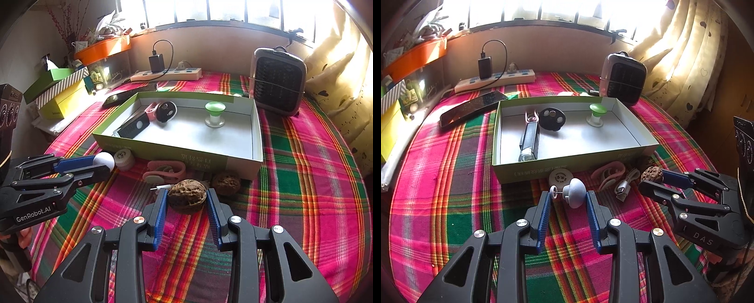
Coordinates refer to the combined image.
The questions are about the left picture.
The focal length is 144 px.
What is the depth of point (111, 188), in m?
0.164
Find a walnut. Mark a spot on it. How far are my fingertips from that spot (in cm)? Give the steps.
Where the fingertips would meet: at (186, 196), depth ≈ 12.9 cm
Walnut: at (187, 194), depth ≈ 10.3 cm
Ahead = object depth - fingertip depth = 10.3 - 12.9 = -2.6 cm
Right of the fingertips ≈ 0.1 cm
Down from the fingertips ≈ -0.8 cm
Total distance = sqrt(ahead^2 + right^2 + down^2) = sqrt((-2.6)^2 + 0.1^2 + (-0.8)^2) = 2.7 cm
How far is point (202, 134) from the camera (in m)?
0.216
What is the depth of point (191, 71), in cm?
40.1
